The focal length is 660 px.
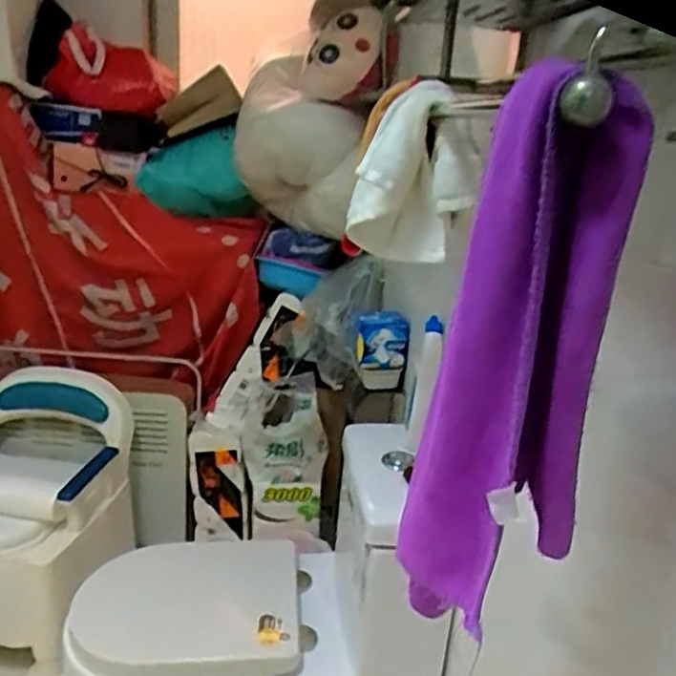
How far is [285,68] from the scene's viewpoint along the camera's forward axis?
212.5cm

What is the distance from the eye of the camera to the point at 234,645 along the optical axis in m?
1.175

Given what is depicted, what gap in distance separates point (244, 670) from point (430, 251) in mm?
821

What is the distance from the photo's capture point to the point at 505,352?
0.465m

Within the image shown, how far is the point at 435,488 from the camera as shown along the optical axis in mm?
519

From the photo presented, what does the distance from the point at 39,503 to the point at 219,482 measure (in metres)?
0.527

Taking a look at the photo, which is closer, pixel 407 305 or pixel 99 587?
pixel 99 587

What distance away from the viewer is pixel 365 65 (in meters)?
1.821

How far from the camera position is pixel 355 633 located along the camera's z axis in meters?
1.254

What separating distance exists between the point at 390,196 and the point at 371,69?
127.3 centimetres

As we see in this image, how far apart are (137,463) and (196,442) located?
20.7cm

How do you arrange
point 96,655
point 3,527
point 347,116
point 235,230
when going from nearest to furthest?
1. point 96,655
2. point 3,527
3. point 347,116
4. point 235,230

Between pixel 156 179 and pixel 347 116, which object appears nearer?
pixel 347 116

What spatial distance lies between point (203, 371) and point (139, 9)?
146.7cm

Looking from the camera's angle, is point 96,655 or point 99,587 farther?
point 99,587

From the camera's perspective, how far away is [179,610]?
1.296 meters

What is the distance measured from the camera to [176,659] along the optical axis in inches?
45.24

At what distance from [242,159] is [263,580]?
125.6 centimetres

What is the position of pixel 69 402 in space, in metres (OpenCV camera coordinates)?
(-0.801, 0.192, 1.966)

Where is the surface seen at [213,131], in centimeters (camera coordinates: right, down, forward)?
(-39.8, -66.0, 210.7)

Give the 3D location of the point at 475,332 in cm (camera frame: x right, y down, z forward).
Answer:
(10.0, -0.4, 47.9)

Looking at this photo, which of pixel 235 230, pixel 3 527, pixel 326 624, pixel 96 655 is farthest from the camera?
pixel 235 230

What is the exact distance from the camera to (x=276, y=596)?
135.3 centimetres
